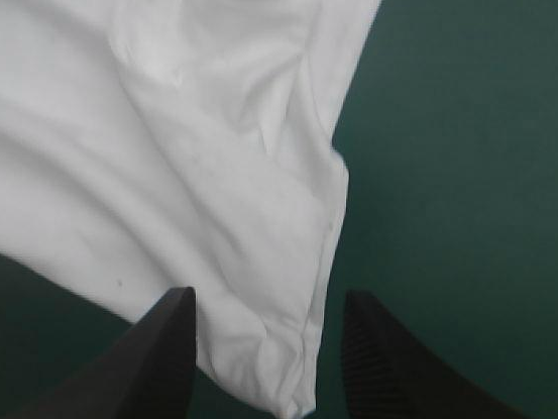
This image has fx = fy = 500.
Check which of pixel (119,146) and pixel (127,90) is farther from the camera.
Pixel (119,146)
Which is the far one, pixel (222,177) or pixel (11,7)?
Pixel (11,7)
What's the camera's distance to pixel (208,320)?
~25 cm
